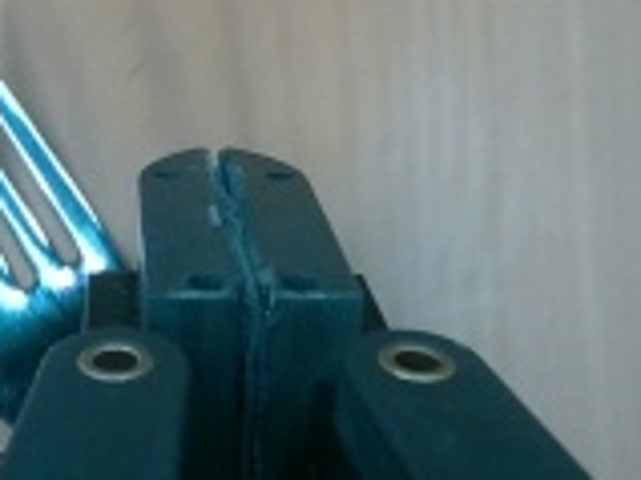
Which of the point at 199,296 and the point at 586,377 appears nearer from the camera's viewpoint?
the point at 199,296

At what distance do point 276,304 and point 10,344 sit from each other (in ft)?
0.125

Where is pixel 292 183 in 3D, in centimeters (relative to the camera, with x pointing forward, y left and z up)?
(10.0, 0.4, 0.6)

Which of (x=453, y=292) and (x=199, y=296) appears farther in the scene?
(x=453, y=292)

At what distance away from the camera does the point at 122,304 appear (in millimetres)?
87

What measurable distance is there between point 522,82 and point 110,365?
0.225 ft

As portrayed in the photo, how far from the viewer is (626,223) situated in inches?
4.47

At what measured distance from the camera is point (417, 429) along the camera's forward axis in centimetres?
7.0

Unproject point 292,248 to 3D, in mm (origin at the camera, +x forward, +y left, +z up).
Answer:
(86, 3, -1)

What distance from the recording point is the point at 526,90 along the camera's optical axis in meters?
0.118

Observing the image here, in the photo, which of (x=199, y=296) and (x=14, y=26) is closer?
(x=199, y=296)

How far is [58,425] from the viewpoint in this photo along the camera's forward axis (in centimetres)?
6.5

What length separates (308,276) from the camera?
0.082m

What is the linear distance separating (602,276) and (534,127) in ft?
0.067

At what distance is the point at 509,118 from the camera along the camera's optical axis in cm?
11.7

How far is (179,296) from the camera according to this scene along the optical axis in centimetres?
7.9

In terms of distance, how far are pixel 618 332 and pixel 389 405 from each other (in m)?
0.048

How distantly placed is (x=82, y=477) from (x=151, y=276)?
0.083ft

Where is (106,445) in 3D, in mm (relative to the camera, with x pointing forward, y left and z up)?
(63, 16, -15)

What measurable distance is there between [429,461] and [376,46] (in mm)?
68

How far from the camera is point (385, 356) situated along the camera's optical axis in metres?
0.079
